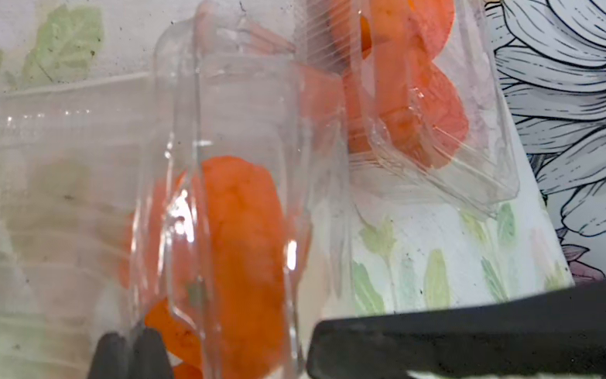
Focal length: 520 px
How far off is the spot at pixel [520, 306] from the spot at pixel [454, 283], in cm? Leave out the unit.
30.4
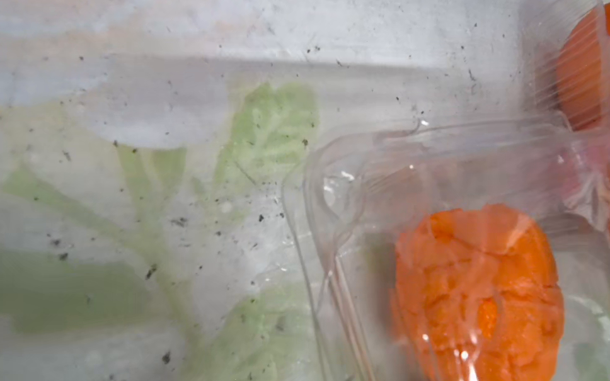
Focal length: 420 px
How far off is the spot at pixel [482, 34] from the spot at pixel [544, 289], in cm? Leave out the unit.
14.1
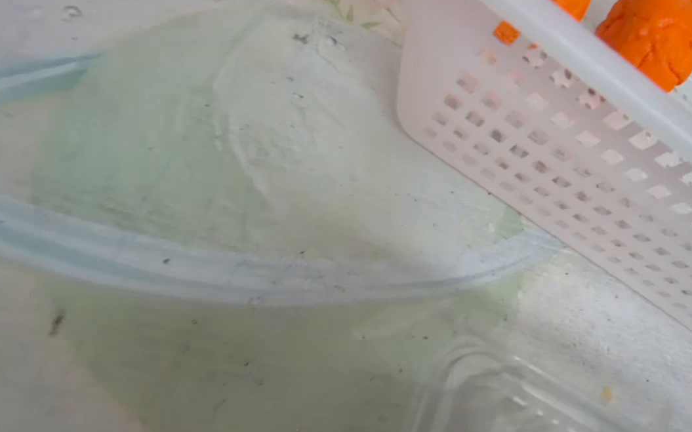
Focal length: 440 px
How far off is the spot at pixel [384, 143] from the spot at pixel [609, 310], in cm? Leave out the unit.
13.4
